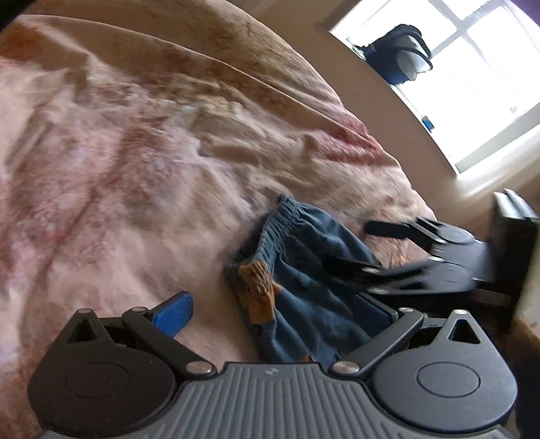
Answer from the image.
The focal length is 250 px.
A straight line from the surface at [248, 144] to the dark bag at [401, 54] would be 1.50 m long.
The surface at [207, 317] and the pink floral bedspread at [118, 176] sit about 0.11 m from each other.
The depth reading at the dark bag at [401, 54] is 1.05 m.
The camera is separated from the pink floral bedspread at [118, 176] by 0.15 m.
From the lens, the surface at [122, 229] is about 0.14 m away.
